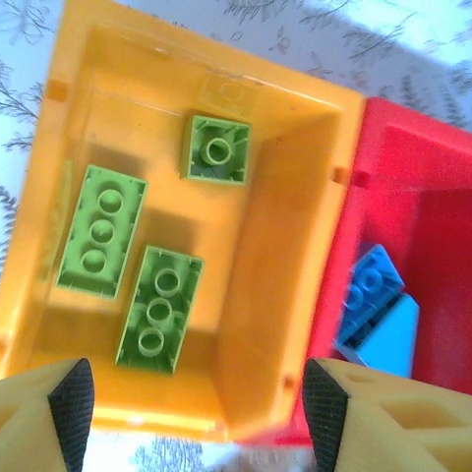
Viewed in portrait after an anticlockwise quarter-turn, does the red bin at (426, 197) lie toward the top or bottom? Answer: top
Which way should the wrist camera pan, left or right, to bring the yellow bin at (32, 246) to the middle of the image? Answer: left
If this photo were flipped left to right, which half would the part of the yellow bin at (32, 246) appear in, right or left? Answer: right
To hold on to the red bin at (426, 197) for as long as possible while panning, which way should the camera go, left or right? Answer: right
